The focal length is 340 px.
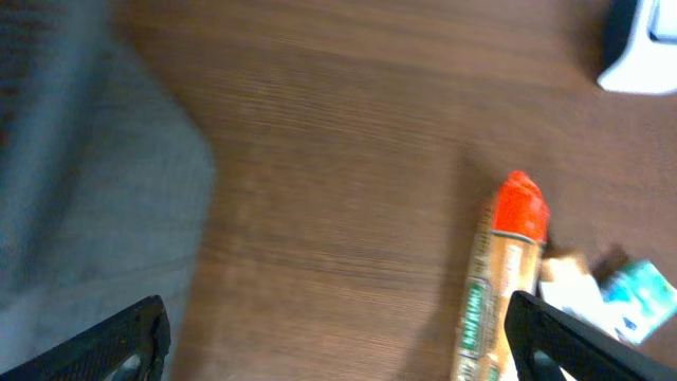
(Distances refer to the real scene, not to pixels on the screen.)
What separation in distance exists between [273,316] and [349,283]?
9.5cm

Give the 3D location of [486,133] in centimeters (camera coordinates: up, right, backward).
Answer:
(7.0, 17.8, -41.8)

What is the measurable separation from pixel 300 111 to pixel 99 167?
24.4 cm

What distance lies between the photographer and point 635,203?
15.95 inches

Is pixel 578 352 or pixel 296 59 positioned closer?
pixel 578 352

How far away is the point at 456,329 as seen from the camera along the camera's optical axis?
388mm

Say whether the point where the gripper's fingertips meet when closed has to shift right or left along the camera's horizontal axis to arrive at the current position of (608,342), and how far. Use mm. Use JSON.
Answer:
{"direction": "right", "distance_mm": 53}

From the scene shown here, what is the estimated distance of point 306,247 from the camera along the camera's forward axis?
1.315 feet

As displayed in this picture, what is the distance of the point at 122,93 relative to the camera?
1.370 feet

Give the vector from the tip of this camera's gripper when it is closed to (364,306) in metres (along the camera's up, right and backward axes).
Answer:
(-0.097, 0.029, -0.297)

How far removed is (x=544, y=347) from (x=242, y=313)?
0.367 m

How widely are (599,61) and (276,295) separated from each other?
491mm

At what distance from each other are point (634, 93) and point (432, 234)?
31.1 centimetres

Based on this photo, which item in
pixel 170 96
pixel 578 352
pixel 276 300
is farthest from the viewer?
pixel 170 96

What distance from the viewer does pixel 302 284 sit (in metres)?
0.396

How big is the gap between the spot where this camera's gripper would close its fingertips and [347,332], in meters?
0.319

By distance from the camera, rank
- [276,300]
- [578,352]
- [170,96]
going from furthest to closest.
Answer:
[170,96], [276,300], [578,352]

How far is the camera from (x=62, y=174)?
1.297 ft

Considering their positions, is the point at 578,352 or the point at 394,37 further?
the point at 394,37

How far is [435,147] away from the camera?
416 millimetres

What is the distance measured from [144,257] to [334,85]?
30.1 centimetres

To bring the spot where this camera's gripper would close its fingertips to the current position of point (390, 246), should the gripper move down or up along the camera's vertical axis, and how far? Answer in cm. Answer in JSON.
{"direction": "down", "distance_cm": 3.0}

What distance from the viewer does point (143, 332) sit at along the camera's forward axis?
0.085m

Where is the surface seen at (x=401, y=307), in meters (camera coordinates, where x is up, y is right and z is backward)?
(-0.132, 0.070, -0.392)

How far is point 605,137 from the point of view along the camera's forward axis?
416 mm

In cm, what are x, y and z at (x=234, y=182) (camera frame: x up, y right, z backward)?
(1.1, -12.7, -41.1)
